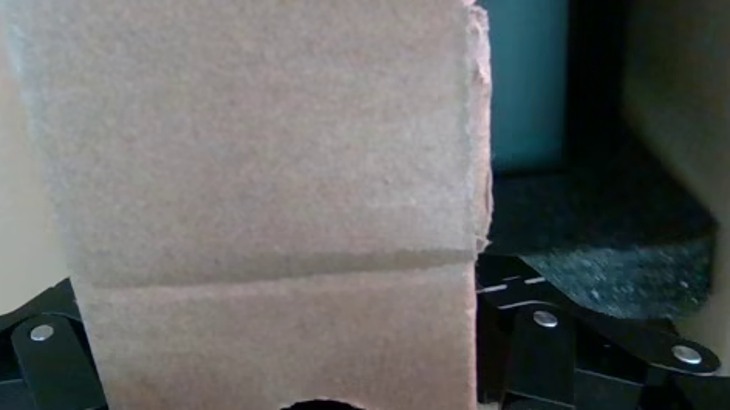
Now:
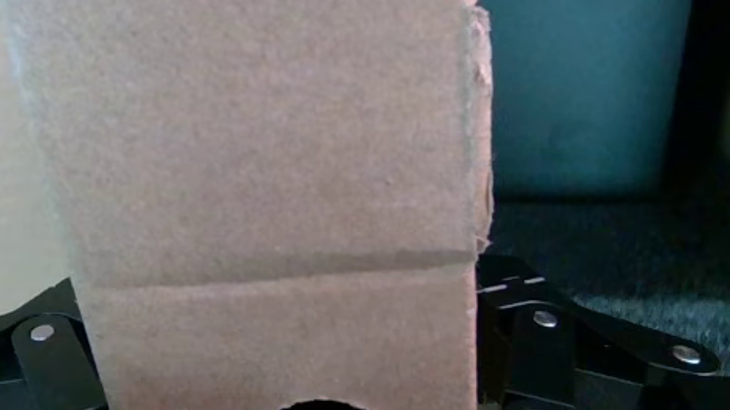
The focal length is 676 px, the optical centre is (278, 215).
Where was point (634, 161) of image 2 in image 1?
[538, 137]
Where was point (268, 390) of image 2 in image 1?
moved
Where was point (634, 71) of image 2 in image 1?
[527, 56]
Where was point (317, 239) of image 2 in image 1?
moved
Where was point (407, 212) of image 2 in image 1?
moved
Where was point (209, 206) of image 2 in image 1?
moved
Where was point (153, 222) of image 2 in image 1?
moved
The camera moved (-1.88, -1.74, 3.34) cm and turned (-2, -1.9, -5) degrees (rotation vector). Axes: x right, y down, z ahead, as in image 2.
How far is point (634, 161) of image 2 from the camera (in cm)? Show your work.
Same point in image 1: (538, 137)
Lens distortion: small
Without the rotation = (538, 137) rotated by (2, 1.9, 5) degrees = (572, 136)
Disparity in x = 572 − 634 = -62 px
Pixels from centre = 572 − 278 = 294 px
Depth = (focal length × move right − pixels from centre × move ahead) / disparity = (676 × (-1.88) − 294 × 3.34) / (-62) = (-1270.88 − 981.96) / (-62) = -2252.84 / (-62) = 36.3 cm
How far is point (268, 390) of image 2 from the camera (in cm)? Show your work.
Same point in image 1: it moved, so can't triangulate
Depth by eye ≈ 10.2 cm
